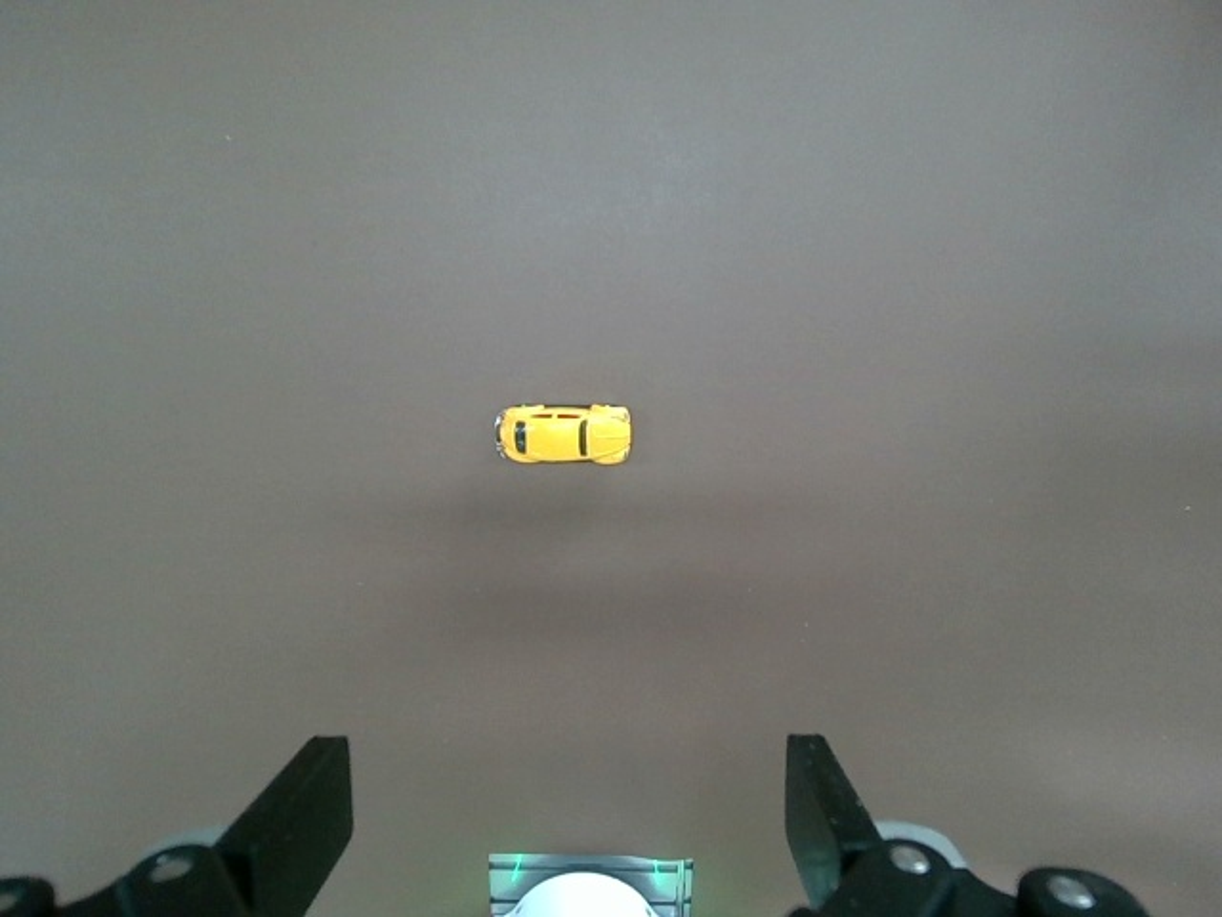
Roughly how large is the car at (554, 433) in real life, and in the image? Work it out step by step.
Physical size ≈ 10.8 cm
Endpoints: (497, 432), (630, 435)
Apparent size = √((630 − 497)² + (435 − 432)²) = 133 px
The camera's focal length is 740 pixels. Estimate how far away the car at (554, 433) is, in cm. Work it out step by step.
Distance = focal length × physical size ÷ apparent size = 740 × 10.8 ÷ 133 = 60.1 cm
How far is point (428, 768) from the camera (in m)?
0.685
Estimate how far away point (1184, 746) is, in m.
0.677
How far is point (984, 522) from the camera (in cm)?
63.4
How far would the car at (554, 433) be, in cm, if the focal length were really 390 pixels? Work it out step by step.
Distance = focal length × physical size ÷ apparent size = 390 × 10.8 ÷ 133 = 31.7 cm
